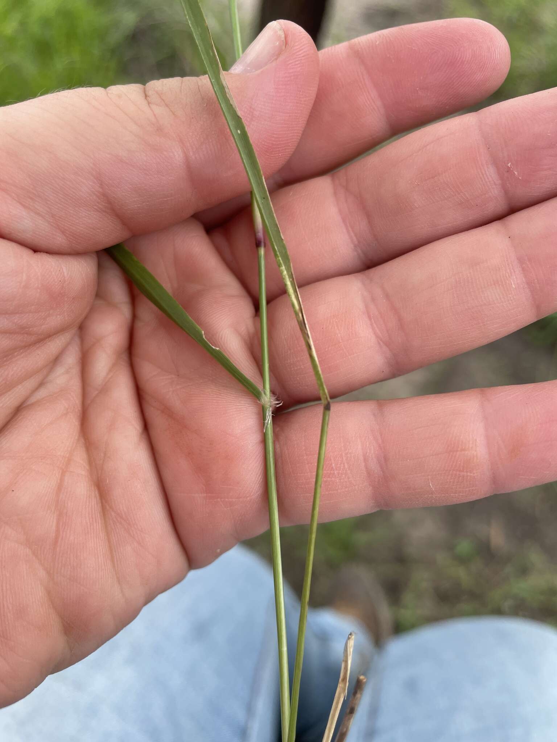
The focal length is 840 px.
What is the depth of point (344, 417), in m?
0.625
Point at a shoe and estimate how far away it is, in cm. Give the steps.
Position in the image: (362, 600)
Endpoints: (340, 569), (388, 637)
Apparent span = √((388 - 340)² + (637 - 569)²) = 83 px
Real span ≈ 9.0 cm
Distance from the camera = focal length × real span / apparent span = 840 × 9.0 / 83 = 91.1 cm
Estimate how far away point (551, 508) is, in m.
0.952
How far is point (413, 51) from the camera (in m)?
0.626
